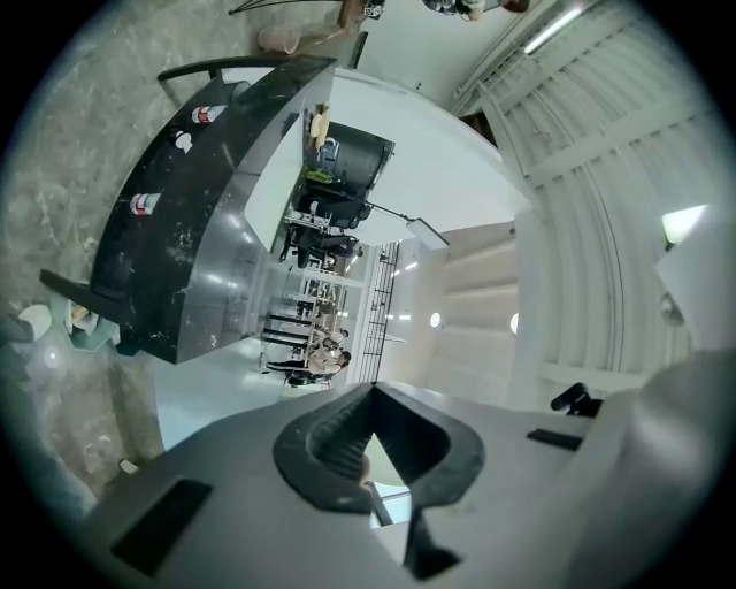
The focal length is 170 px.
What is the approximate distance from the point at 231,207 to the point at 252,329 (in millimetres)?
430

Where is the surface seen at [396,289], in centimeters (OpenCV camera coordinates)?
(108.5, -36.4, 707.6)

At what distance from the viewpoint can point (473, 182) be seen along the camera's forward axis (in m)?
1.22

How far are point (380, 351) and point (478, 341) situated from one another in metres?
3.68

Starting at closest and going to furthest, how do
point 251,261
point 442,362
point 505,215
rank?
1. point 251,261
2. point 505,215
3. point 442,362

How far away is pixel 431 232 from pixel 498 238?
5296mm

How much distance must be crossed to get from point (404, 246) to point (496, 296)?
13.442 ft

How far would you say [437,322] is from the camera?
21.502 ft

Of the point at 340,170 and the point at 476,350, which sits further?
the point at 476,350

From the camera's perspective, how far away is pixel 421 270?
7159mm

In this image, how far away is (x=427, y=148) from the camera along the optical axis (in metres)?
1.04

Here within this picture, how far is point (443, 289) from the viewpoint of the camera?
7.13 meters

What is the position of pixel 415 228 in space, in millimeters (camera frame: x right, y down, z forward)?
(446, -680, 1591)

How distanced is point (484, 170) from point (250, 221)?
161.5 centimetres

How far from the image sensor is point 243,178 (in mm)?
254

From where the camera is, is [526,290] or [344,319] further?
[344,319]

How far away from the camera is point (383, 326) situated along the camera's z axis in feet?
22.72

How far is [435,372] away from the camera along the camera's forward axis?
6.61 metres

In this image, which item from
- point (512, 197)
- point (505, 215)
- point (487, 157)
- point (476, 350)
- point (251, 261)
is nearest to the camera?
point (251, 261)

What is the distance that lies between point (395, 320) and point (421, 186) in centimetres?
562.8

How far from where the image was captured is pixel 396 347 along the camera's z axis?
6.88m

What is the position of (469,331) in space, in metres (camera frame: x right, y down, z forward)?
(3.530, 1.193, 5.594)

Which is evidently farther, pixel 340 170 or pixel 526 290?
pixel 340 170
